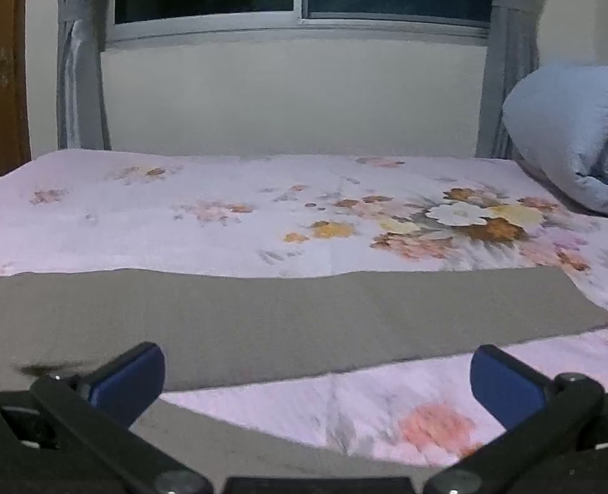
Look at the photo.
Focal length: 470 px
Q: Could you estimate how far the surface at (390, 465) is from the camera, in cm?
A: 29.0 centimeters
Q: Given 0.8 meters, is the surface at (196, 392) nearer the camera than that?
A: yes
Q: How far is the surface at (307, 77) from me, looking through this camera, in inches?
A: 66.3 inches
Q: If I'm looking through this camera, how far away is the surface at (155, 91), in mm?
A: 1724 millimeters
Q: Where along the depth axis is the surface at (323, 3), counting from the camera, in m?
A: 1.647 meters
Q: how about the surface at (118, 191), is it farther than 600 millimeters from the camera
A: yes
